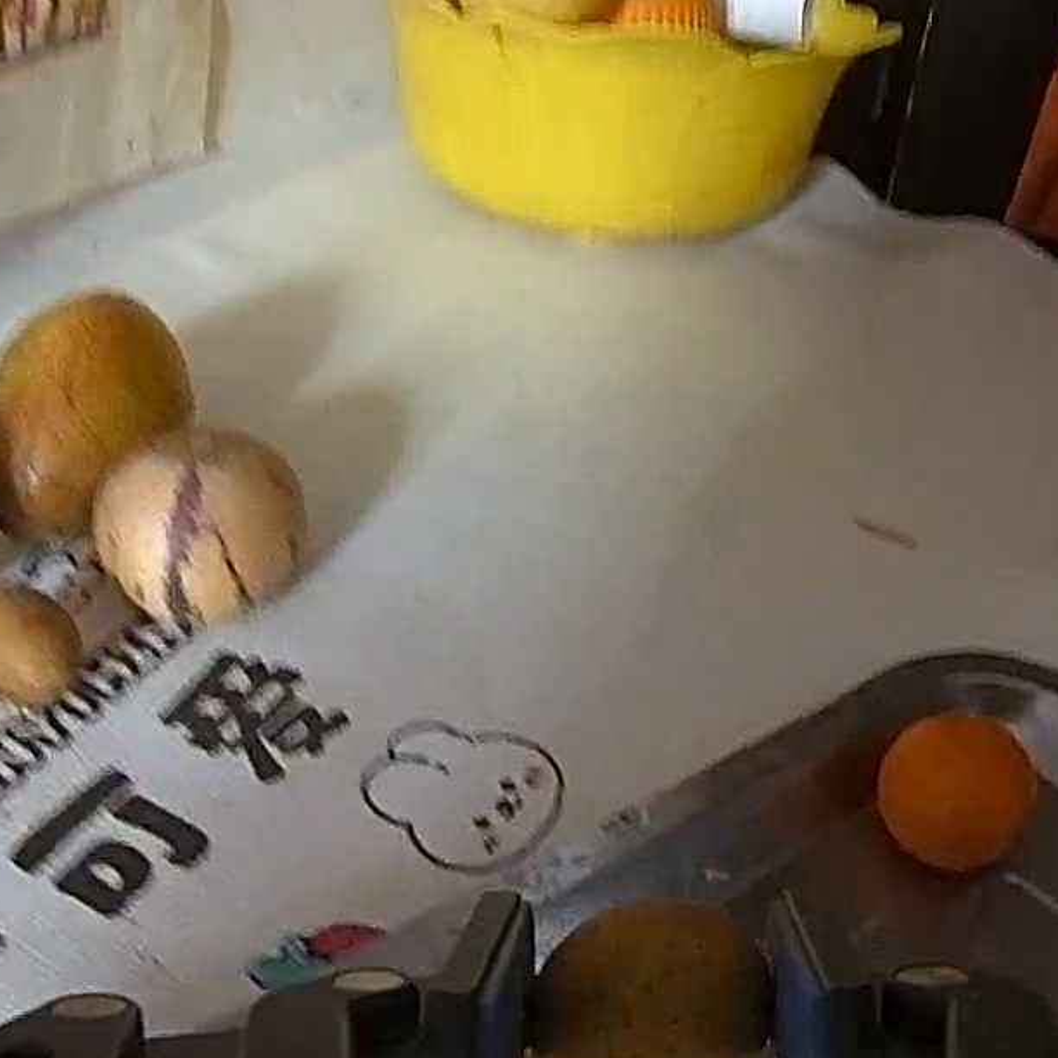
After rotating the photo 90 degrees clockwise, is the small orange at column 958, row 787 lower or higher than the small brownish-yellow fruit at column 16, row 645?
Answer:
lower
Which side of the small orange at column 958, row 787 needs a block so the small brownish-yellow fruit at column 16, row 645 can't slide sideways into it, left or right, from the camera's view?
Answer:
left
